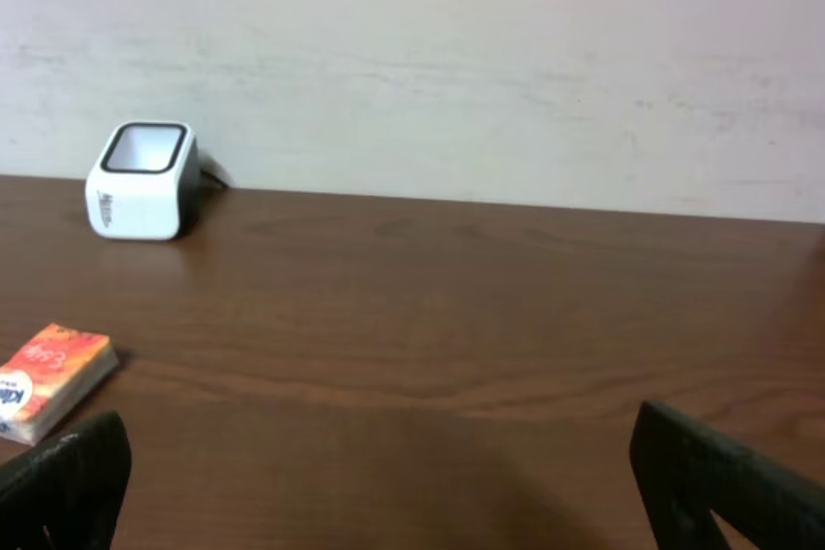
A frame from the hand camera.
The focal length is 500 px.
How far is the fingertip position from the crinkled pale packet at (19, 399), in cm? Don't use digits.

Twenty-seven centimetres.

